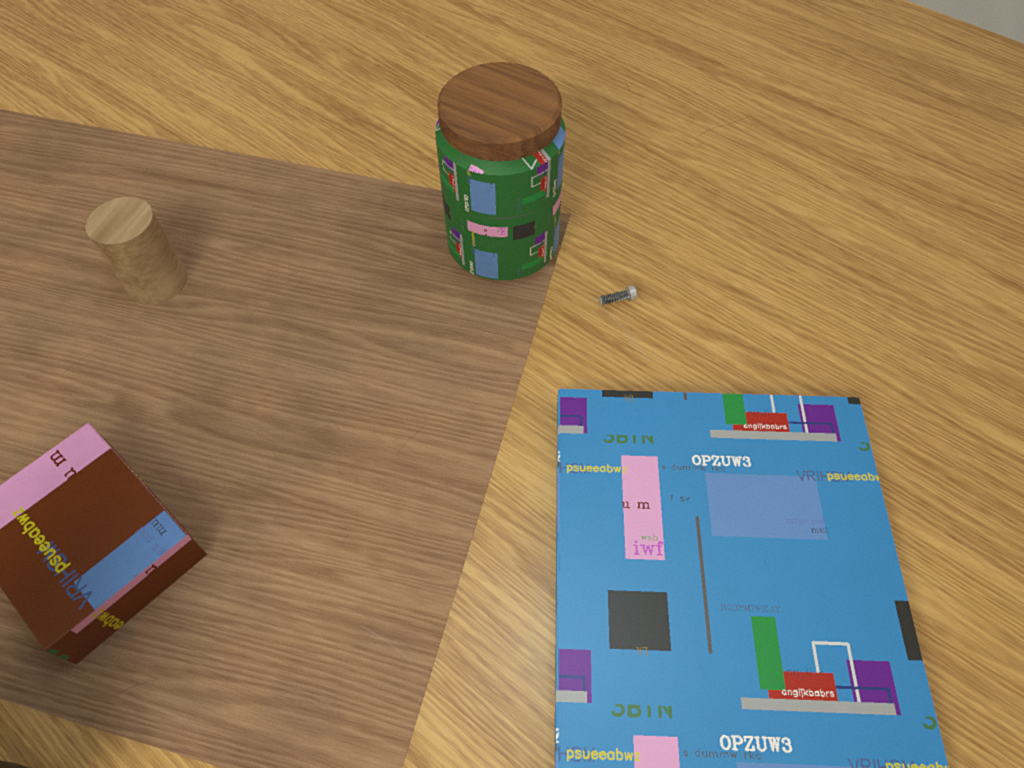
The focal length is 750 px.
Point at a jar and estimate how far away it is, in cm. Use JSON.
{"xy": [501, 168], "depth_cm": 39.0}
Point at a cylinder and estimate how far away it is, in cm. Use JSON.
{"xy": [137, 249], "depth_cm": 42.5}
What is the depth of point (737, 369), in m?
0.43
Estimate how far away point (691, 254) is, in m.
0.48
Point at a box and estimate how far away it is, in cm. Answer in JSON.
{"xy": [86, 545], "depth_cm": 34.9}
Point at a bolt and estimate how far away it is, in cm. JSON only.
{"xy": [619, 296], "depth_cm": 45.5}
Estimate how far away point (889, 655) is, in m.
0.33
